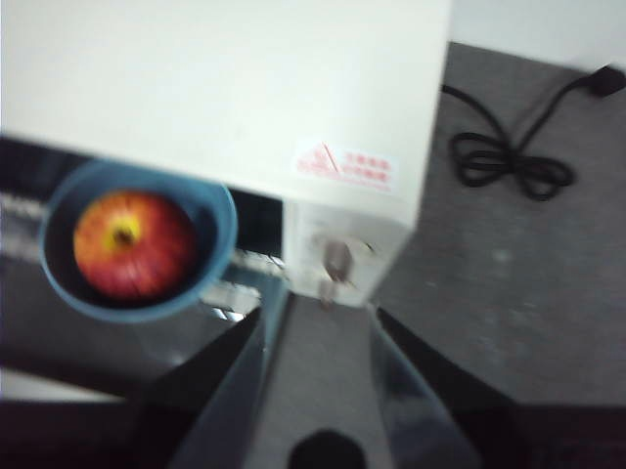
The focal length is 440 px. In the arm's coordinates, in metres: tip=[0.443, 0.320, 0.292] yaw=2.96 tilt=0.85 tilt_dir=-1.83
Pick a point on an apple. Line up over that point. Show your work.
Apple: pixel (134, 243)
Going straight down, the gripper lands at: (287, 409)
Error right in the picture ≈ -0.102 m
Error up in the picture ≈ 0.079 m
Picture right, in the arm's axes = (cos(yaw), sin(yaw)) = (cos(2.96), sin(2.96)) = (-0.984, 0.181)
Picture up, in the arm's axes = (-sin(yaw), cos(yaw)) = (-0.181, -0.984)
Move = error right × picture right + error up × picture up = -0.102 × (-0.984, 0.181) + 0.079 × (-0.181, -0.984) = (0.086, -0.096) m
Target = tip + move = (0.443, 0.320) + (0.086, -0.096) = (0.529, 0.224) m
Length of the move = √(0.086² + (-0.096)²) = 0.129 m
Lined up before moving (within 0.02 m)? 0.129 ≥ 0.02, so no
